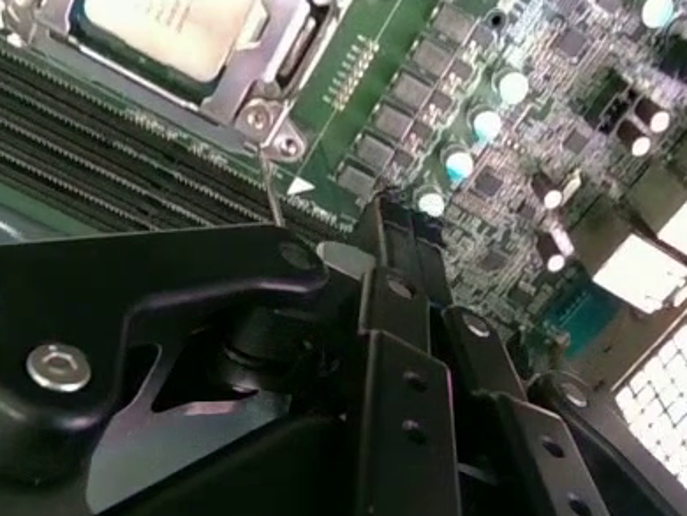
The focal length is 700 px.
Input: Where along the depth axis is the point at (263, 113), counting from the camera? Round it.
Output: 8in.
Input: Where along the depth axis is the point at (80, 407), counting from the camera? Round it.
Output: 3in.
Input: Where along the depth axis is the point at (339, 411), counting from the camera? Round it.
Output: 4in.
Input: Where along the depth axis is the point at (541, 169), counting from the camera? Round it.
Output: 8in.
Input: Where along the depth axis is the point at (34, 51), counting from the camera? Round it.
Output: 8in.
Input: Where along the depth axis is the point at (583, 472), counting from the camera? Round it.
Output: 3in.
